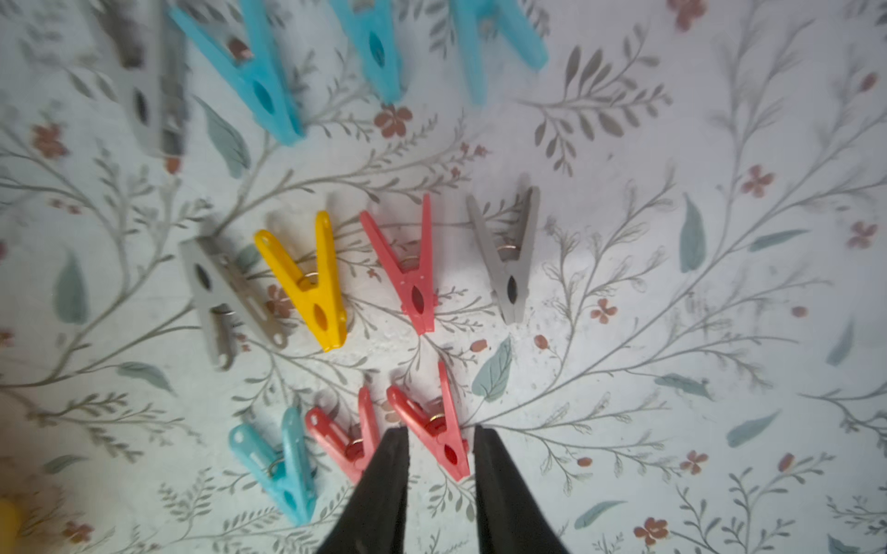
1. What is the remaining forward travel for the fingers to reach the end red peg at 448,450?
Approximately 3.7 centimetres.
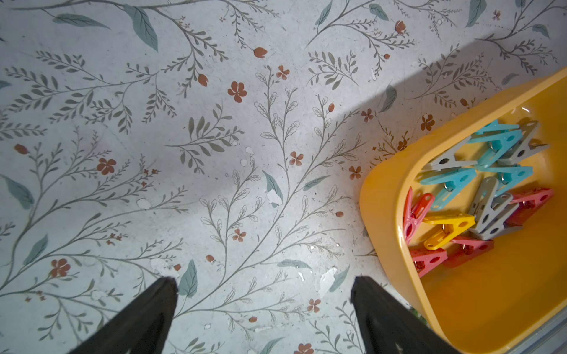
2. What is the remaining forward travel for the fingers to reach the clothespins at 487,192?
Approximately 10.7 centimetres.
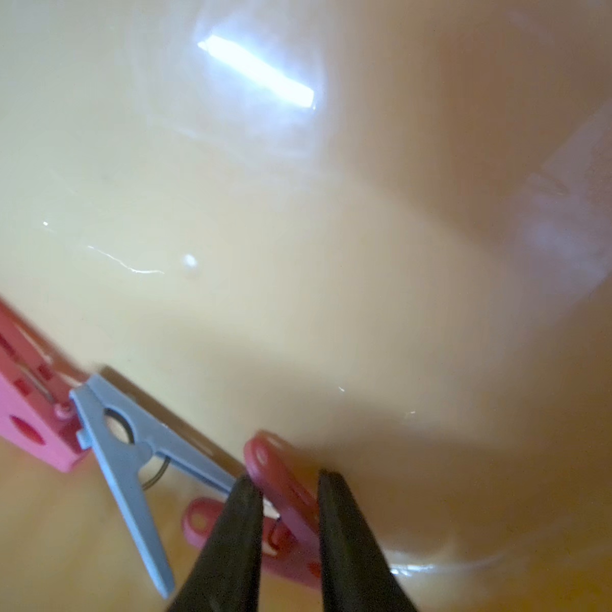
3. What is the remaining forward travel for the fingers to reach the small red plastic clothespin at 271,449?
Approximately 0.5 centimetres.
